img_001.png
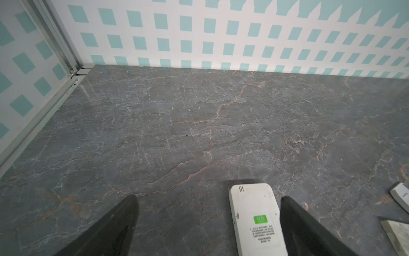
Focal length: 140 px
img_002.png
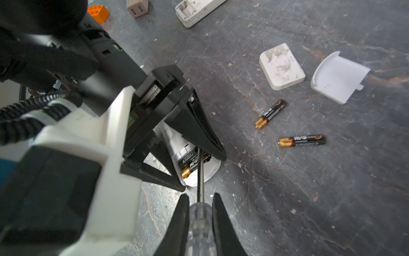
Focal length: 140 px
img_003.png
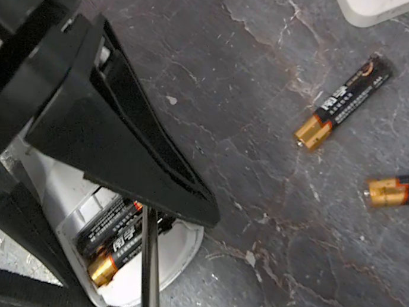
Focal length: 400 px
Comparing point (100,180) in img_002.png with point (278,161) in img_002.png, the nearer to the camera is point (100,180) in img_002.png.
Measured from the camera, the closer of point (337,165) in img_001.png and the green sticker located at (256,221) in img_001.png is the green sticker located at (256,221) in img_001.png.
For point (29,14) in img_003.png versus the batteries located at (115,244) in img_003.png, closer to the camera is point (29,14) in img_003.png.
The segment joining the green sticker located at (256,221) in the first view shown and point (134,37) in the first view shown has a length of 44.1 cm.
